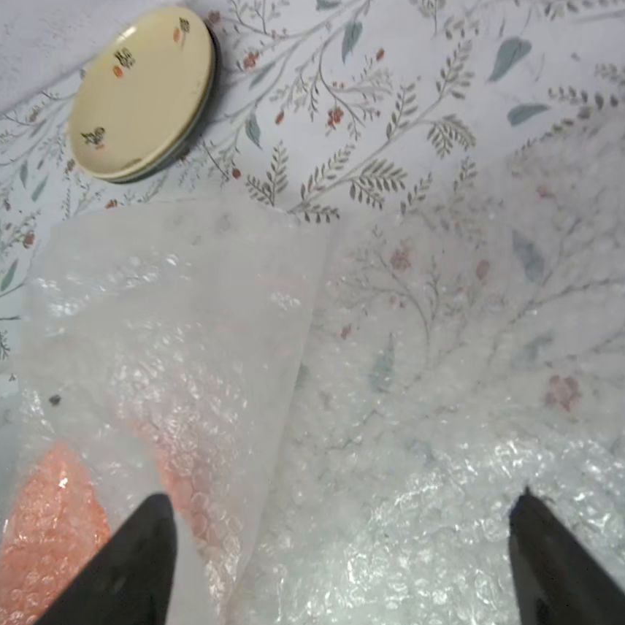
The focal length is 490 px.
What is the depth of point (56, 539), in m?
0.303
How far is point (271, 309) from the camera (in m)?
0.314
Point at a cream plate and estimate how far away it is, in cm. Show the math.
Position in the image: (141, 93)
Edge pixels: (77, 163), (212, 31)
Size in the image = sqrt((212 - 77)**2 + (163 - 31)**2) = 189 px
Physical size ~ 15.2 cm
Distance from the camera = focal length * physical size / size in the image = 490 * 15.2 / 189 = 39.4 cm
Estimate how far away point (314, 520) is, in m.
0.260
